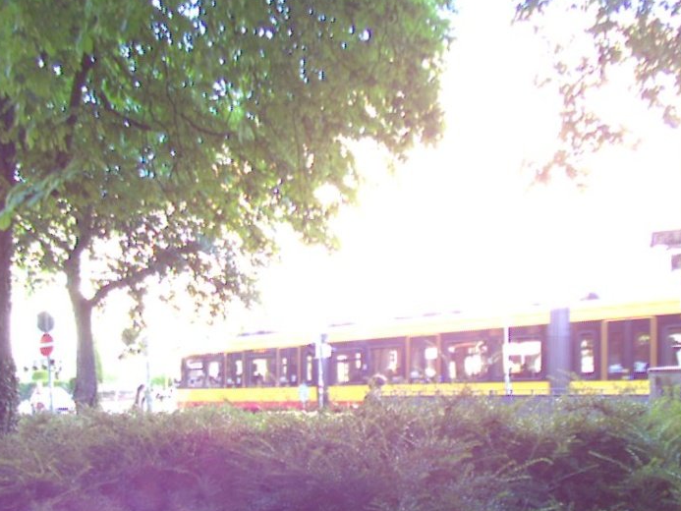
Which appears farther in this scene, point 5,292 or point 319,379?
point 319,379

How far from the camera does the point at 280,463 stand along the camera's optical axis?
5463 millimetres

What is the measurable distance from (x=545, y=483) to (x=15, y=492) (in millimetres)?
3207

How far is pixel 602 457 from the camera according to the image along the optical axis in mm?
6481

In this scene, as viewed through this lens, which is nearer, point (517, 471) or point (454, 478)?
point (454, 478)

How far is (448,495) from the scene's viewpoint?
552 cm

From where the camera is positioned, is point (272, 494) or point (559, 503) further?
point (559, 503)

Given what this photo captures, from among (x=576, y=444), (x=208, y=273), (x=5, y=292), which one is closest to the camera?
(x=576, y=444)

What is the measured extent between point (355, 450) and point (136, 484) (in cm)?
137

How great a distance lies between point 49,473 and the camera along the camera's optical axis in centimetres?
499

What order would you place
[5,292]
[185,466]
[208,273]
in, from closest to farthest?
[185,466], [5,292], [208,273]

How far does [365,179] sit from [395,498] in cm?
574

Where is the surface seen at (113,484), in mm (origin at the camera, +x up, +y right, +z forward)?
(-1195, -1220, 5093)

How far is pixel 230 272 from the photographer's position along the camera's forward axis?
21.7 meters

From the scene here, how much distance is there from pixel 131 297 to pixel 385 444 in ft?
59.5

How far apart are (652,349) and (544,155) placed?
17573mm

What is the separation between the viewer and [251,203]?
17.6 meters

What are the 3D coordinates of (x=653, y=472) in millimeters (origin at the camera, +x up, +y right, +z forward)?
(-1258, 1849, 5918)

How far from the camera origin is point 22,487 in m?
4.96

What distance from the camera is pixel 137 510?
220 inches

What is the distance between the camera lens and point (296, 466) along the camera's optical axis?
204 inches

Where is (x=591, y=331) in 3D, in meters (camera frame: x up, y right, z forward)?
(-2.03, 6.61, 26.80)

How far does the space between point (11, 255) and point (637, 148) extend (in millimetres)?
8224
